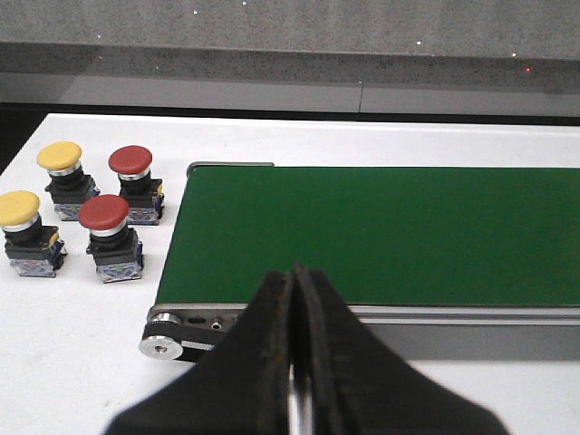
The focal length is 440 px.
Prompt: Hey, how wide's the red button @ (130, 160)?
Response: ~37 millimetres

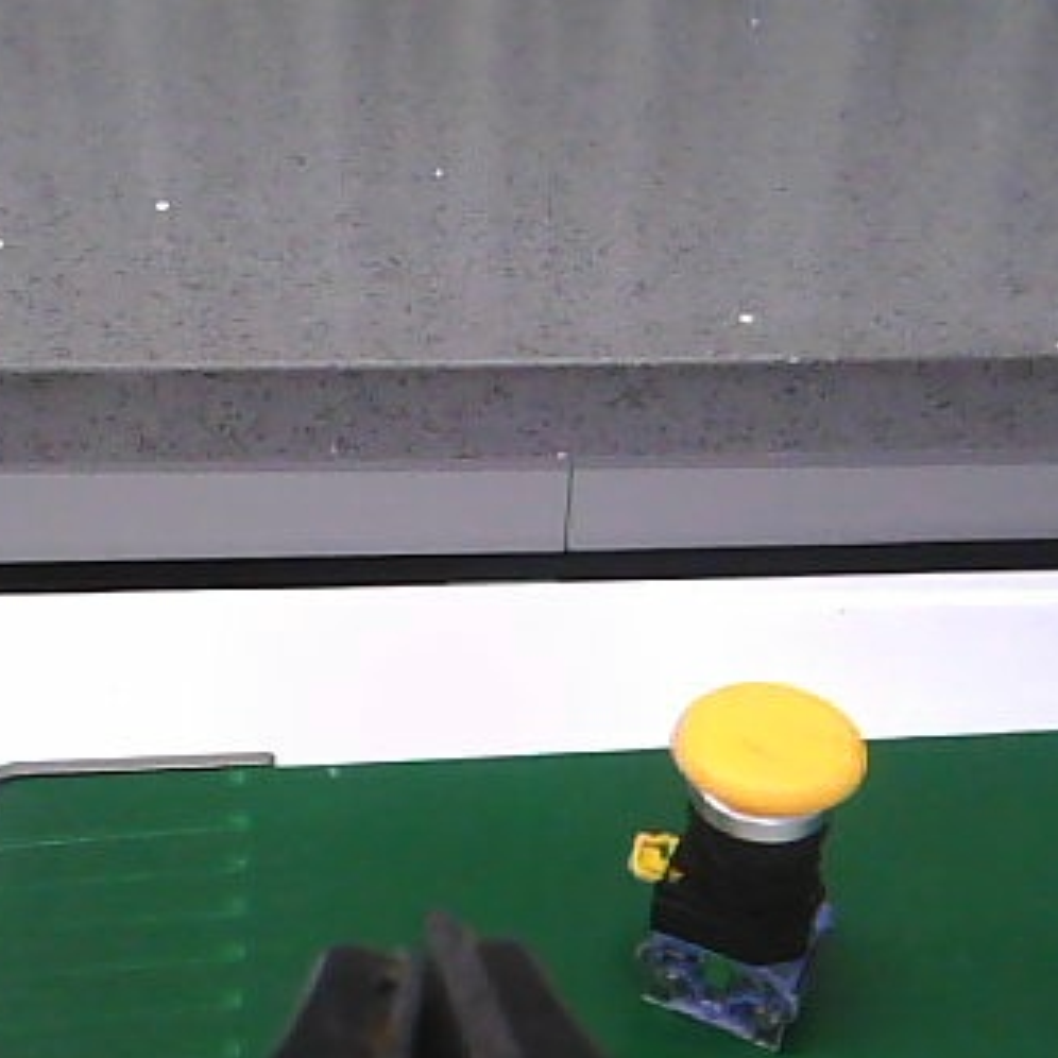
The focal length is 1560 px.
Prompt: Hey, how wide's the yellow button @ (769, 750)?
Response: ~38 millimetres

